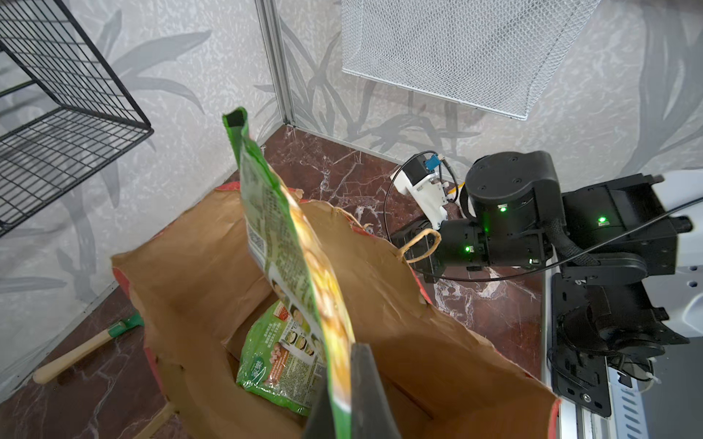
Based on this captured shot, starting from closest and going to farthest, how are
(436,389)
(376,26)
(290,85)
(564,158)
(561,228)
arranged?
1. (561,228)
2. (436,389)
3. (376,26)
4. (564,158)
5. (290,85)

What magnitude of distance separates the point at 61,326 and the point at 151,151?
0.313m

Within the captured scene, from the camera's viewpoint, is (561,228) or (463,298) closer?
(561,228)

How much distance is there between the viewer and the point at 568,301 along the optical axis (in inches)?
17.04

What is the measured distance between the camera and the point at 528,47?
41.0 centimetres

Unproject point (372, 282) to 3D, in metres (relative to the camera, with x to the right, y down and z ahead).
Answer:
(0.023, 0.063, 0.255)

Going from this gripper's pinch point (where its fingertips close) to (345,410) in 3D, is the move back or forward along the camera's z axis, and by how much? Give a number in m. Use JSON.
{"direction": "back", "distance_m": 0.032}

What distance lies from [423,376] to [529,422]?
0.472 feet

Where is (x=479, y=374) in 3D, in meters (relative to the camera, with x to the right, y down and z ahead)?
(0.113, 0.127, 0.214)

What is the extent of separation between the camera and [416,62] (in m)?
0.506

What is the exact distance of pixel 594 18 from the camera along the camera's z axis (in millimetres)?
379

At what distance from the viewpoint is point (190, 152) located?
53.6 centimetres

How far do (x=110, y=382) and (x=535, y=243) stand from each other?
58.9 cm

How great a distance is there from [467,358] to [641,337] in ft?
0.829

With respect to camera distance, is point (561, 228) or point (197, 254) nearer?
point (561, 228)

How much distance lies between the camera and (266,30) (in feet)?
1.954

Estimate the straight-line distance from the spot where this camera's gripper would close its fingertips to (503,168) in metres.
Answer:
0.211

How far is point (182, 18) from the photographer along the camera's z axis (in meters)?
0.437

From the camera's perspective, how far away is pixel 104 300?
1.410 feet

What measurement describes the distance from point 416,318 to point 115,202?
532 mm

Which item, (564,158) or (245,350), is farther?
(564,158)

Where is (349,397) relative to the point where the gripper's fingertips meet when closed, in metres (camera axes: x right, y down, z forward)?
(0.000, -0.005, -0.028)

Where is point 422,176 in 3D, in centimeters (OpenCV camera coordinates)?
(9.1, -5.0, 31.0)

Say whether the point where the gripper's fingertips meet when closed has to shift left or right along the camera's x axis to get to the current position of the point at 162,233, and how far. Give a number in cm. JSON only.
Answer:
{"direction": "left", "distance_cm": 16.5}

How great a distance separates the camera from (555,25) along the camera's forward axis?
37.9cm

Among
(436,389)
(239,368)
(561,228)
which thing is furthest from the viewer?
(239,368)

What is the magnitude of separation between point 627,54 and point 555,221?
0.390 meters
